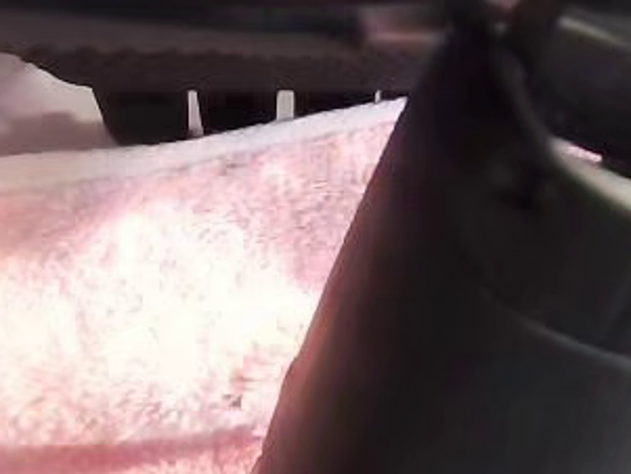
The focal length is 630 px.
more distant: the spot at 629,449 or the spot at 196,334 = spot at 196,334
depth reading for the spot at 45,422 (millimeters) = 132
camera-to-spot at 374,61 distance (millimeters) = 71
estimated depth of the spot at 158,254 (millimeters) = 131
the spot at 156,405 distance to camera (millimeters) = 135
the spot at 143,428 z distance from camera (millimeters) = 136
